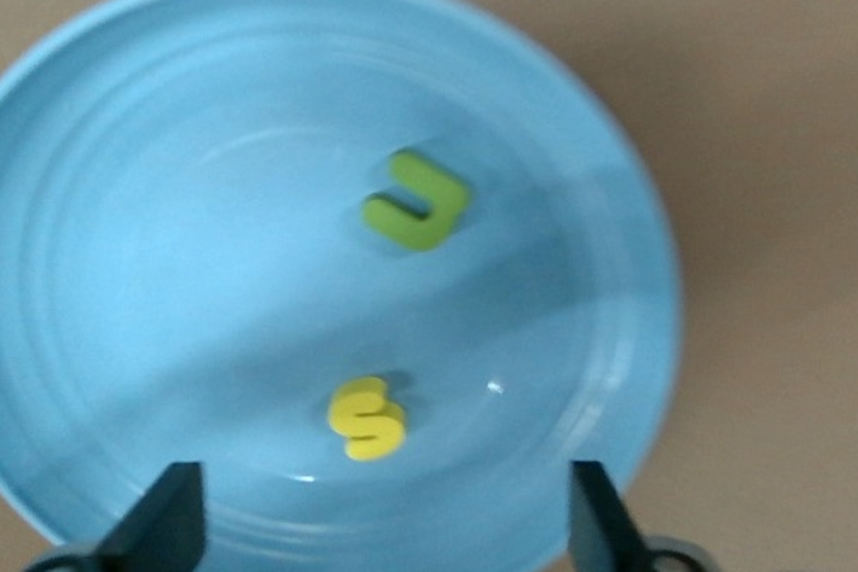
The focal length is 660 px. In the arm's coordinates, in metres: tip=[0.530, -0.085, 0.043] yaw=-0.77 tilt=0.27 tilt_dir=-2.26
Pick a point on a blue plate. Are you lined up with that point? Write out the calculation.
Blue plate: pixel (137, 241)
Where the gripper would land: (392, 389)
Error right in the image ~ -0.069 m
Error up in the image ~ 0.051 m
Image right, in the arm's axes = (cos(yaw), sin(yaw)) = (cos(-0.77), sin(-0.77)) = (0.718, -0.696)
Image up, in the arm's axes = (-sin(yaw), cos(yaw)) = (0.696, 0.718)
Move = error right * image right + error up * image up = -0.069 * (0.718, -0.696) + 0.051 * (0.696, 0.718) = (-0.014, 0.085) m
Target = tip + move = (0.530, -0.085) + (-0.014, 0.085) = (0.516, 0.000) m
Distance to move = sqrt((-0.014)**2 + 0.085**2) = 0.086 m
Lined up (within 0.02 m)? 0.086 >= 0.02, so no
